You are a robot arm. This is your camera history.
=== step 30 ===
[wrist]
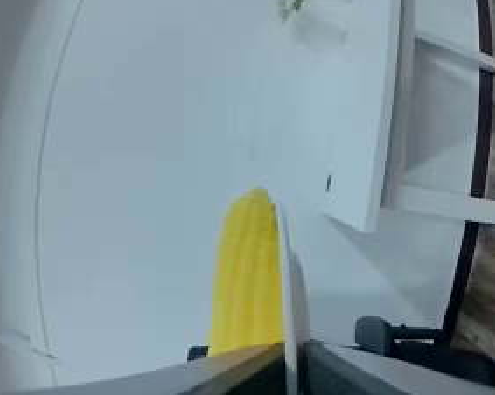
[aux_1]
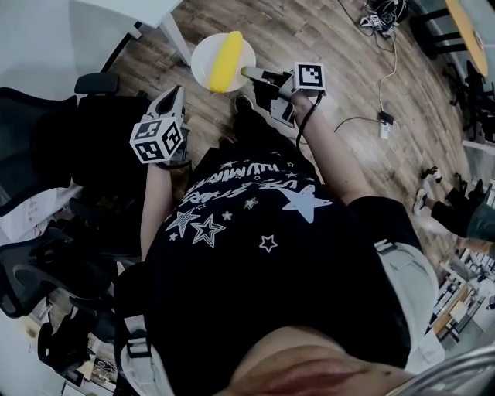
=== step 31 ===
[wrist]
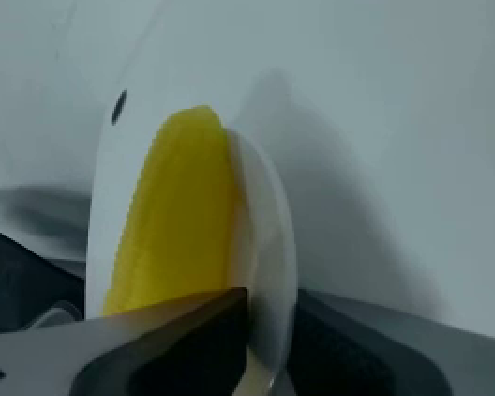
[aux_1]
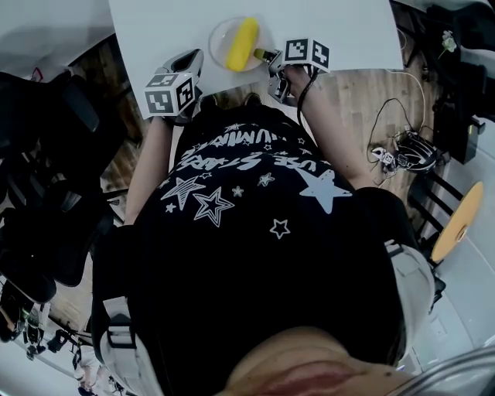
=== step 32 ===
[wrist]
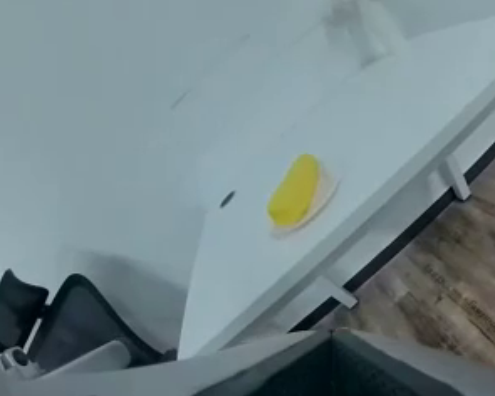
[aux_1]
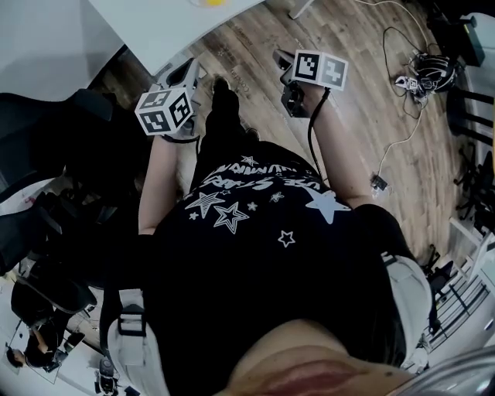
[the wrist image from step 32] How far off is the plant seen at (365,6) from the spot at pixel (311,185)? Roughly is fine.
660 millimetres.
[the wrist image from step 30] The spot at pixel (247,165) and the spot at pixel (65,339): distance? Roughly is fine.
1451 millimetres.
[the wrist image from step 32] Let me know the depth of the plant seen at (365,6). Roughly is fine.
607 millimetres.
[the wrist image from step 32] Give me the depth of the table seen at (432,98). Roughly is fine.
312 millimetres.
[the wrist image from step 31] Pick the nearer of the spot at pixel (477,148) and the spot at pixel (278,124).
The spot at pixel (477,148).
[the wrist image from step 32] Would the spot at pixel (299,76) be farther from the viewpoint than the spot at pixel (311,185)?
Yes.
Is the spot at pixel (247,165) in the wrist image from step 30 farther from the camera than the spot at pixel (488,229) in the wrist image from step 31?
Yes.
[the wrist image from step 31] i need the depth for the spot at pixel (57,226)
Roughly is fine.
999 millimetres.
